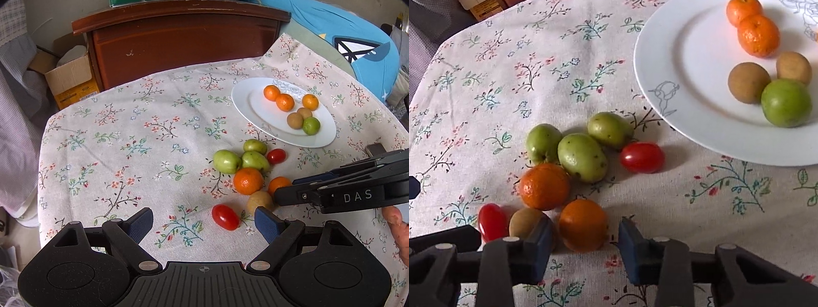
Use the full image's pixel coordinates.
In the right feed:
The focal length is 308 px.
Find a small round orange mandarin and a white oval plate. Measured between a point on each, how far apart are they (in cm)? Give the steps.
Small round orange mandarin: pixel (583, 224), depth ≈ 14.2 cm
White oval plate: pixel (675, 41), depth ≈ 23.1 cm
Difference in the image plane ≈ 14.5 cm
Depth difference = 23.1 − 14.2 = 8.9 cm
Straight-line distance = √(difference in the image plane² + depth difference²) = √(14.5² + 8.9²) = 17.0 cm
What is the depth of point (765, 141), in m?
0.16
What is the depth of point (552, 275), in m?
0.17
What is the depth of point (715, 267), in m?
0.08
